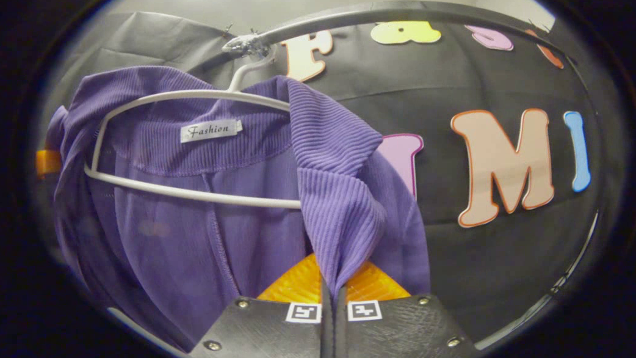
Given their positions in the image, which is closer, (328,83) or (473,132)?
(473,132)

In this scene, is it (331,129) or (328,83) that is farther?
(328,83)

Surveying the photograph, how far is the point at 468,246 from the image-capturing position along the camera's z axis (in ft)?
1.085

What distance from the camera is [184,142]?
13.7cm

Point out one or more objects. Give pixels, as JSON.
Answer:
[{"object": "black rail", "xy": [403, 9]}, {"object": "white hanger", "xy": [183, 190]}]

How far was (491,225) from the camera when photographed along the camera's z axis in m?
0.309

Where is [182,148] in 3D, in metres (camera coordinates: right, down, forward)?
(-0.118, -0.027, 0.137)

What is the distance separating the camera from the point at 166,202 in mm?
132

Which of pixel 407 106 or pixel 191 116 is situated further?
pixel 407 106

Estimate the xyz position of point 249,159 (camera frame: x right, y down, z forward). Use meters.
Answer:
(-0.058, -0.018, 0.157)

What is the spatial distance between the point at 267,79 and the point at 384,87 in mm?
400

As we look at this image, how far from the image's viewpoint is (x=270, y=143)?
0.530ft

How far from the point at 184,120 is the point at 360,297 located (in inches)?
7.95

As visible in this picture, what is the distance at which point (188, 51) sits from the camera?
0.461 meters

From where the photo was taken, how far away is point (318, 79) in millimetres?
512

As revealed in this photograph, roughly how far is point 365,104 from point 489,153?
0.339m

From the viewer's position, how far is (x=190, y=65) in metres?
0.476

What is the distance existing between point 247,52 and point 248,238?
0.195 meters
